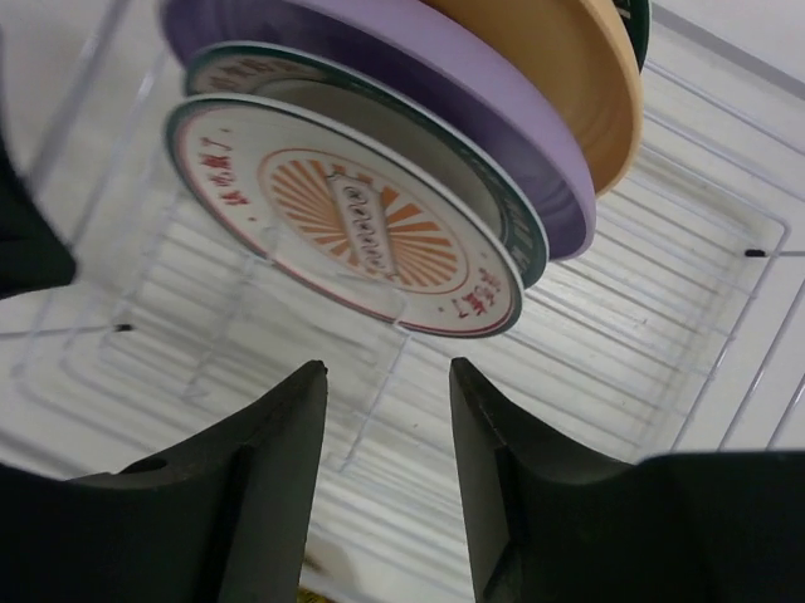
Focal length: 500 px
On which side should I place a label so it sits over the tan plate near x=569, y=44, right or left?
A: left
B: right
B: right
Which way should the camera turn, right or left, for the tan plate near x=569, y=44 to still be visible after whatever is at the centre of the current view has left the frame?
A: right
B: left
A: right
